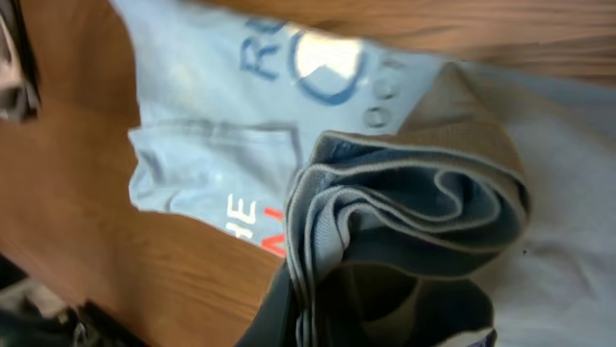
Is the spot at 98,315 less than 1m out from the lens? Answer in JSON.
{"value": true}
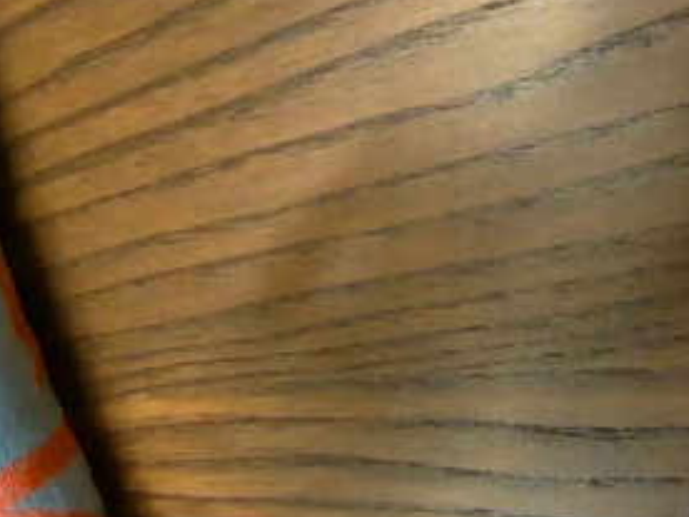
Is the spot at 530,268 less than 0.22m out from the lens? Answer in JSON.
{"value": true}
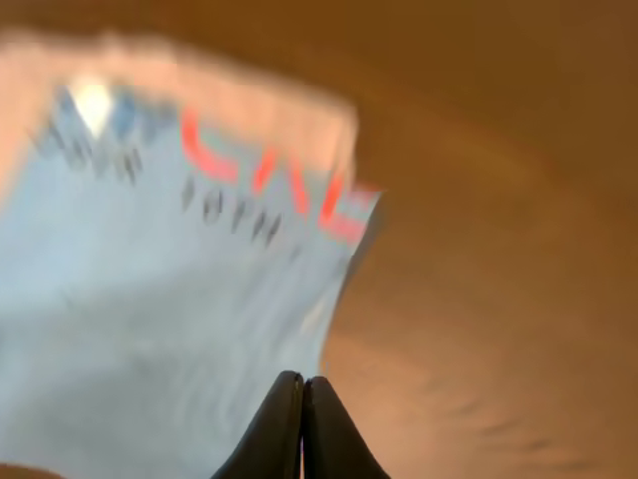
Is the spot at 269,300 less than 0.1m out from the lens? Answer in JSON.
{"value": false}
